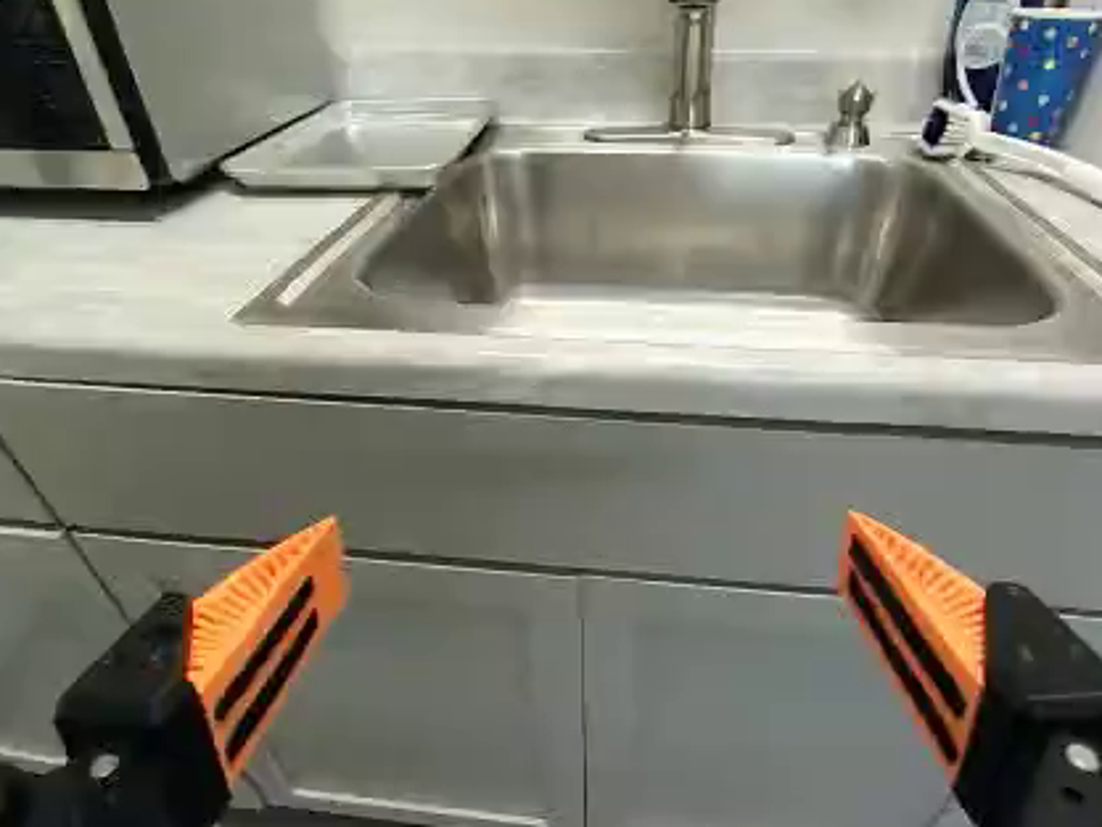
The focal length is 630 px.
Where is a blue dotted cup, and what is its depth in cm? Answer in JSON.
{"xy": [1053, 54], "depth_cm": 63.1}
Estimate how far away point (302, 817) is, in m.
0.917
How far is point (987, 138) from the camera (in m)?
0.668
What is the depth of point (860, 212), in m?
0.749
